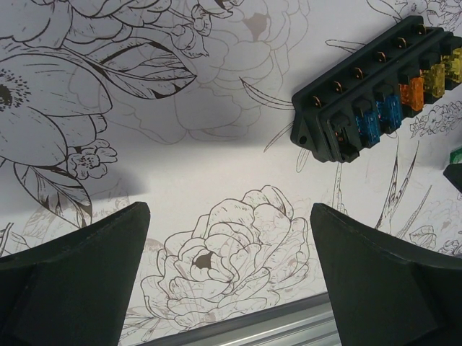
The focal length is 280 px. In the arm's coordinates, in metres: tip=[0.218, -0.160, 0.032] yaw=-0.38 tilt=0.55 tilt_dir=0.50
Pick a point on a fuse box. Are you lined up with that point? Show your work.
Fuse box: pixel (362, 100)
Where the gripper would land: (203, 183)
Gap right in the image ≈ 0.083 m
Gap up in the image ≈ 0.051 m
Image right, in the arm's axes = (cos(yaw), sin(yaw)) = (cos(-0.38), sin(-0.38)) = (0.929, -0.371)
Image up, in the arm's axes = (-sin(yaw), cos(yaw)) = (0.371, 0.929)
Move = gap right * image right + gap up * image up = 0.083 * (0.929, -0.371) + 0.051 * (0.371, 0.929) = (0.096, 0.017) m
New position = tip + move = (0.218, -0.160) + (0.096, 0.017) = (0.314, -0.143) m
Length of the move = sqrt(0.096^2 + 0.017^2) = 0.097 m
Lined up (within 0.02 m)? 0.097 >= 0.02, so no
